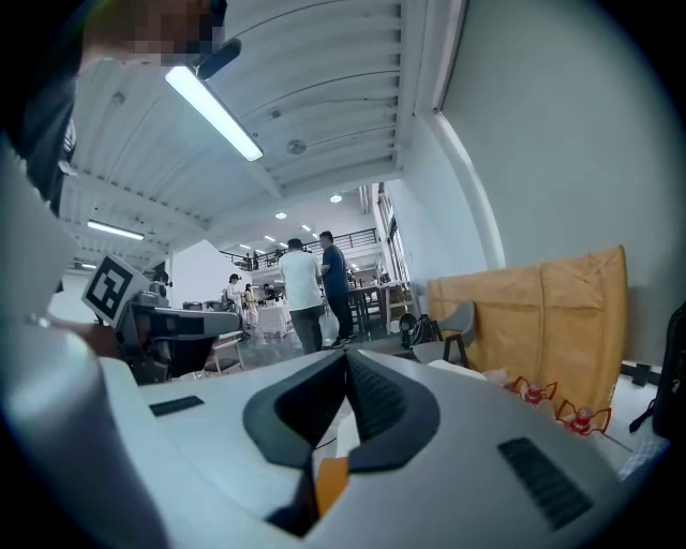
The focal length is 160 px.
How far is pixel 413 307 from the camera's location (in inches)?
88.39

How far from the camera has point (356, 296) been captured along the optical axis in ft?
9.315

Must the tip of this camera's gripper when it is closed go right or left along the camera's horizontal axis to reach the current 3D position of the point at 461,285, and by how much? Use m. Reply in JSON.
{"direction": "right", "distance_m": 1.051}

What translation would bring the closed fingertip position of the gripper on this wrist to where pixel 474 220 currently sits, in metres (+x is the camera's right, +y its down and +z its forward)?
(0.971, -0.419, 0.852)

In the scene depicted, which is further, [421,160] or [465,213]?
[421,160]

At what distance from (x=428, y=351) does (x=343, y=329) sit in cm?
143.2

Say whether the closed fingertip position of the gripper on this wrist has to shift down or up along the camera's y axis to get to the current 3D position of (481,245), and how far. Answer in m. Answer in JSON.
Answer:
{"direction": "up", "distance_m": 0.234}

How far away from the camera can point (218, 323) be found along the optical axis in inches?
5.68

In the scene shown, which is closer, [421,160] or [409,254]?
[421,160]

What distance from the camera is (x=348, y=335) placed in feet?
7.961

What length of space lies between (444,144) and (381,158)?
1.319 meters

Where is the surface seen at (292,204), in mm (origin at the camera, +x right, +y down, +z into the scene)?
(-856, -1120, 2547)

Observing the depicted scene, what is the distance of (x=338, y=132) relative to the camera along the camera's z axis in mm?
1596

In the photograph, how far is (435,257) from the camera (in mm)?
1778

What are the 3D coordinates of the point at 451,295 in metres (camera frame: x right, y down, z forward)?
(1.084, 0.250, 1.412)

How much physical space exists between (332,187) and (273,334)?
3188mm

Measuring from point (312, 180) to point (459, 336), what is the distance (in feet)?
8.888

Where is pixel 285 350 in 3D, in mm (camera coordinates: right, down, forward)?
(-970, 1360, 2492)

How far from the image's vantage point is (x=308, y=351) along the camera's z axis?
170.5cm

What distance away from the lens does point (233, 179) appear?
192.5 cm

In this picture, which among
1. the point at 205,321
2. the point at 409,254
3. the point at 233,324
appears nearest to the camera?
the point at 205,321

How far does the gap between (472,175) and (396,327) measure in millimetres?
2329

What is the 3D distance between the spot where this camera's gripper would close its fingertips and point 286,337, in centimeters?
354.4

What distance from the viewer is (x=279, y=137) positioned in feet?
4.907

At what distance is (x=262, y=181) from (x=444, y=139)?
7.284 feet

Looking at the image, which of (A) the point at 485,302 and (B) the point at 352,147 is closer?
(A) the point at 485,302

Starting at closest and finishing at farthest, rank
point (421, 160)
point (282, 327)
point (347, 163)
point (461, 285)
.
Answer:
point (461, 285) < point (421, 160) < point (347, 163) < point (282, 327)
